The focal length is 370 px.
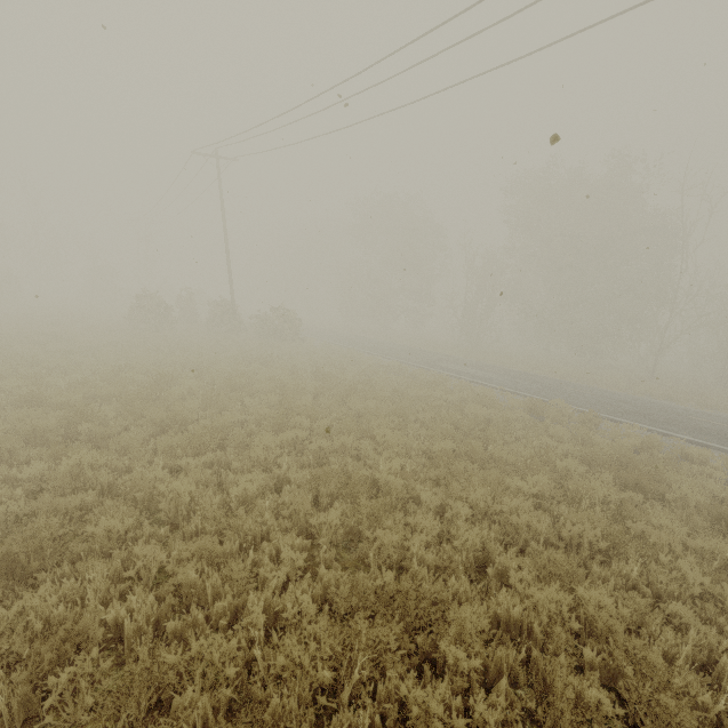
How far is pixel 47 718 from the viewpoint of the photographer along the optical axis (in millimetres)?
2780

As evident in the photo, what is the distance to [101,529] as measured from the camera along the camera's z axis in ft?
15.0

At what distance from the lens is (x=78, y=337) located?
18353mm

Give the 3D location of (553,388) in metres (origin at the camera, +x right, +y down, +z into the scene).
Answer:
(9.53, 1.20, 18.36)

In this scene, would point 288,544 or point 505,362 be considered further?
point 505,362

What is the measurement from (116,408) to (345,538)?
22.8 feet

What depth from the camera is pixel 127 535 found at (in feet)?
15.8

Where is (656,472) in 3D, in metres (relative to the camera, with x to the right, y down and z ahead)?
(6.55, 2.43, 8.17)

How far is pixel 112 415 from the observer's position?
8649 mm

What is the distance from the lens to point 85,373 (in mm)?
12327

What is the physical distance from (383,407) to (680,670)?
8421 mm

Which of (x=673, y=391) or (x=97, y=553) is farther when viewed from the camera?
(x=673, y=391)

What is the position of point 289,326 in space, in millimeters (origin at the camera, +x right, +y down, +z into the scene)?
(-5083, -2589, 25043)

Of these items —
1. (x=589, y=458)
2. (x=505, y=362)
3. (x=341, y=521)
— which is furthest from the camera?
(x=505, y=362)

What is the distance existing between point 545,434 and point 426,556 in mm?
7219

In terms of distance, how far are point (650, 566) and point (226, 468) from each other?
7.33 m

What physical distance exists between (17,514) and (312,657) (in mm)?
5153

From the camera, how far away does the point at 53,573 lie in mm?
4222

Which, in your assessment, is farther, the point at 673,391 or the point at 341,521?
the point at 673,391

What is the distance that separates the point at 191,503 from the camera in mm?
5904

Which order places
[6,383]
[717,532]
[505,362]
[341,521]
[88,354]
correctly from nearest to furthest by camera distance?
[341,521] → [717,532] → [6,383] → [88,354] → [505,362]

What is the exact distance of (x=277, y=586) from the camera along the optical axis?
440 centimetres
